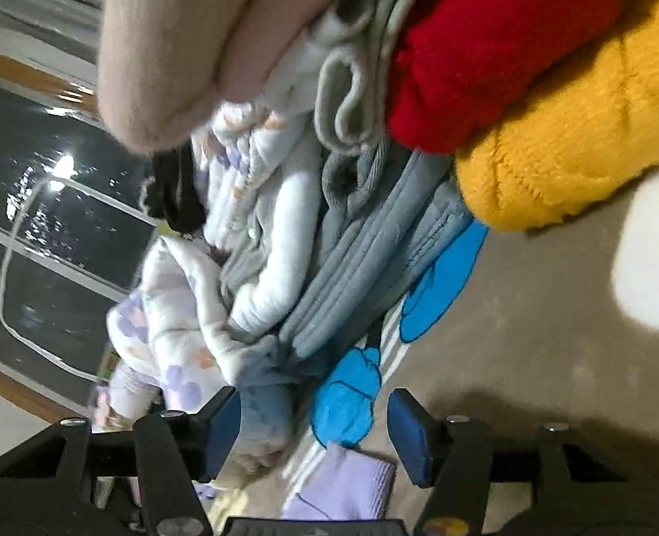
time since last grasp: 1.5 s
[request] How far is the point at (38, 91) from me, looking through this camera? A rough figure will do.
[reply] 159 centimeters.
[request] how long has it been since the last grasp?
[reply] 1.5 seconds
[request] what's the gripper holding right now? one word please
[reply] nothing
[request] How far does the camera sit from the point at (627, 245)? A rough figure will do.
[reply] 12 centimeters.
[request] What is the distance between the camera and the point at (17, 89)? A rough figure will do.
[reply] 158 centimeters.
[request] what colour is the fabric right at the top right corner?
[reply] mustard yellow
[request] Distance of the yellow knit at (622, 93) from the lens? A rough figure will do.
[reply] 11 centimeters.
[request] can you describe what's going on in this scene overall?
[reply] a black gripper is open in front of a pile of clothes and fabric in lots of colours, including grey, white, red, yellow and bright blue. the pile sits on a brownish surface with some pale patches. off to the left there are dark window panes with a bright light reflected in them.
